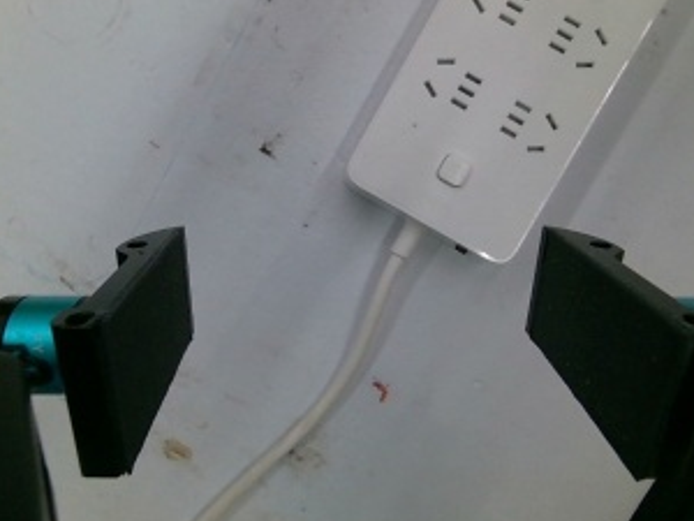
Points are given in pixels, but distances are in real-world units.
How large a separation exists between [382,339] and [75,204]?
0.567 feet

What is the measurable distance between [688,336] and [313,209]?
0.194 metres

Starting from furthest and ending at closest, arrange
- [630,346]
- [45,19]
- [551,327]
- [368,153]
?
[45,19], [368,153], [551,327], [630,346]

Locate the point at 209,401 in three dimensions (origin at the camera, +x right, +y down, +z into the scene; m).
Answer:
(-0.072, 0.073, 0.257)

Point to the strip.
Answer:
(507,86)

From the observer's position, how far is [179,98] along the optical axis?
0.816 feet

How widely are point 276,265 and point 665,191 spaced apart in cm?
19.5

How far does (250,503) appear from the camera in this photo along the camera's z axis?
10.23 inches

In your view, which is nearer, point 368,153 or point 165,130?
point 368,153

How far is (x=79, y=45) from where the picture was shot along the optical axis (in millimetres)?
246

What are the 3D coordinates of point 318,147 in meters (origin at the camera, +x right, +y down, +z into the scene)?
(-0.015, -0.057, 0.251)

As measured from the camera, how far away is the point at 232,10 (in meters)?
0.247

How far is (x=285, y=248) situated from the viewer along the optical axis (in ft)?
0.831

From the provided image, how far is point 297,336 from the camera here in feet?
0.839

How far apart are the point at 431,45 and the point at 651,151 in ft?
0.406

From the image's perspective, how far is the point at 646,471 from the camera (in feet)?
0.265

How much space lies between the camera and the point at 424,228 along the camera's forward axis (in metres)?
0.232

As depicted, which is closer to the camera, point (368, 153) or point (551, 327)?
point (551, 327)
